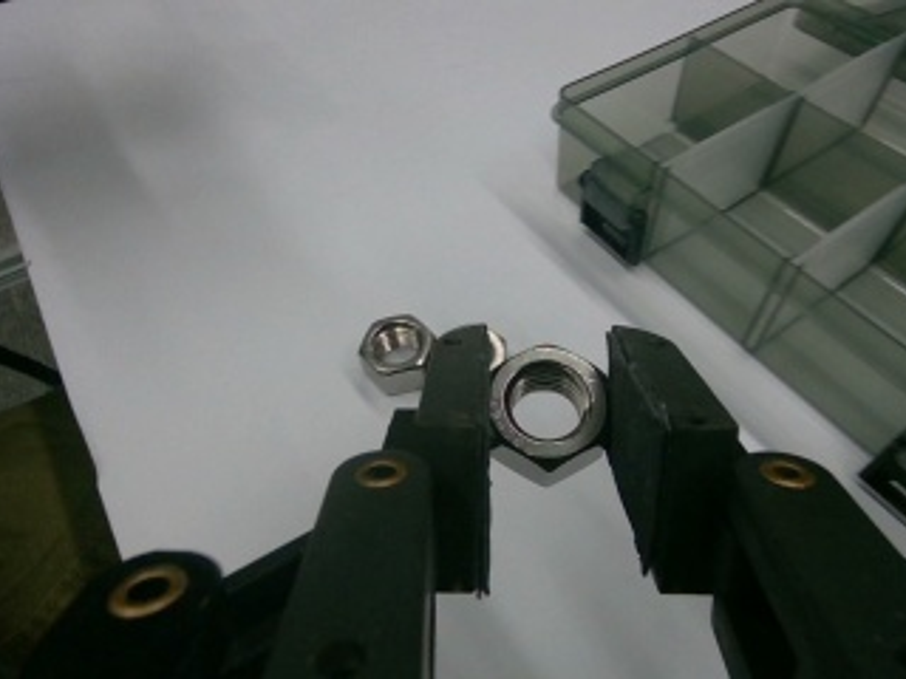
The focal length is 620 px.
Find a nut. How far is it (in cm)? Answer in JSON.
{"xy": [394, 346], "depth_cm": 18.8}
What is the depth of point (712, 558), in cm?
7.2
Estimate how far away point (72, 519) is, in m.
0.252
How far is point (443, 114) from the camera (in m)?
0.270
